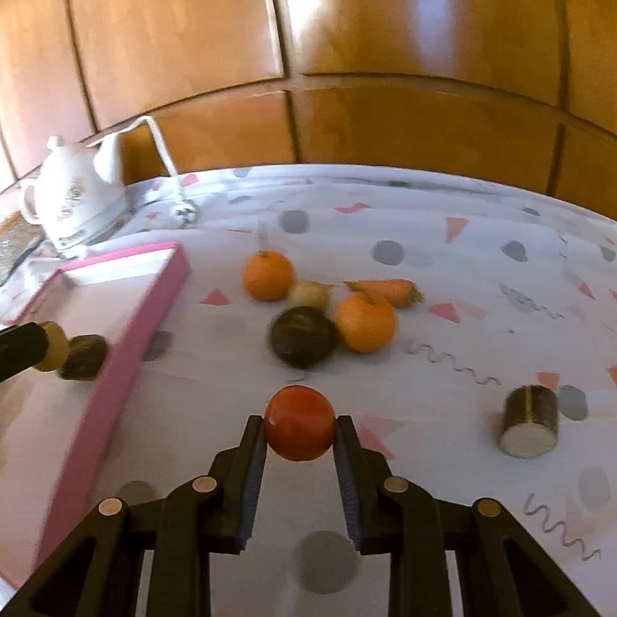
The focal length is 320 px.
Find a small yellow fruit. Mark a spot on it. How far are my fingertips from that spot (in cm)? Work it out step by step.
Where the fingertips would meet: pixel (301, 426), depth ~ 12.9 cm
Small yellow fruit: pixel (306, 294), depth ~ 21.8 cm
Forward = object depth - fingertip depth = 21.8 - 12.9 = 8.9 cm
Right of the fingertips ~ 0.5 cm
Down from the fingertips ~ -6.8 cm
Straight-line distance = sqrt(forward**2 + right**2 + down**2) = sqrt(8.9**2 + 0.5**2 + (-6.8)**2) = 11.2 cm
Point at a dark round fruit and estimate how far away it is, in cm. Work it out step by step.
Location: (304, 337)
Edges: (279, 315), (325, 359)
Apparent size = sqrt((325 - 279)**2 + (359 - 315)**2) = 64 px
Actual size ~ 4.1 cm
Depth = focal length * actual size / apparent size = 320 * 4.1 / 64 = 20.5 cm
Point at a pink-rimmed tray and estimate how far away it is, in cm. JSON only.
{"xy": [108, 284], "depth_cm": 28.6}
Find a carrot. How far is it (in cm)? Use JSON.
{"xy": [401, 291], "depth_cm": 21.5}
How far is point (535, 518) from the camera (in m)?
0.11
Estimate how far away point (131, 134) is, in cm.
39.9
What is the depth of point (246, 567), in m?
0.12
